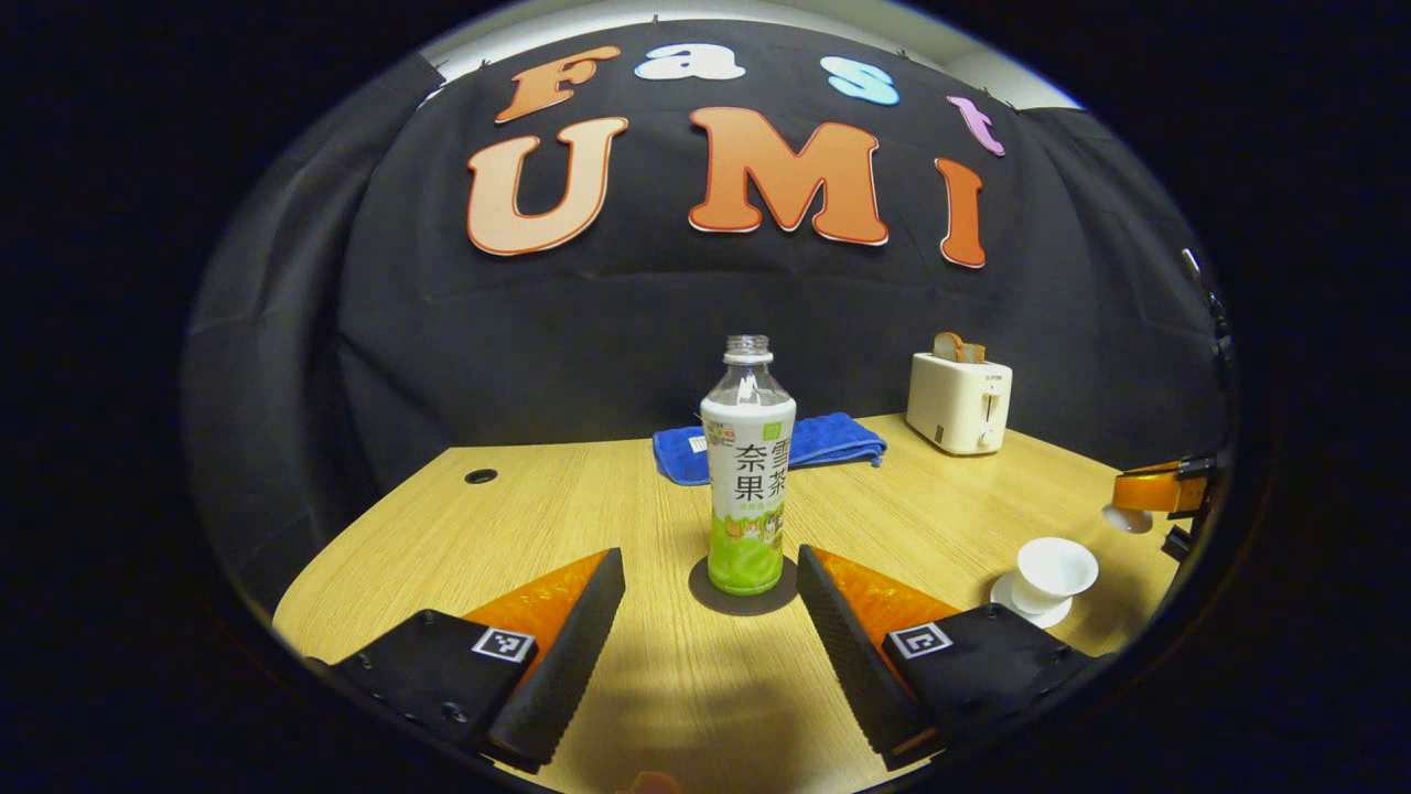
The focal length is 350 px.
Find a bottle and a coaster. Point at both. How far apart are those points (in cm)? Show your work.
Bottle: at (746, 406), depth ≈ 20.4 cm
Coaster: at (732, 604), depth ≈ 23.6 cm
Difference across the image ≈ 17.7 cm
Depth difference = 23.6 − 20.4 = 3.2 cm
Total distance = √(difference across the image² + depth difference²) = √(17.7² + 3.2²) = 18.0 cm
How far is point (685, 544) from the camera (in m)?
0.328
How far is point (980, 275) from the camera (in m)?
0.583
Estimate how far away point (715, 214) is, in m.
0.487
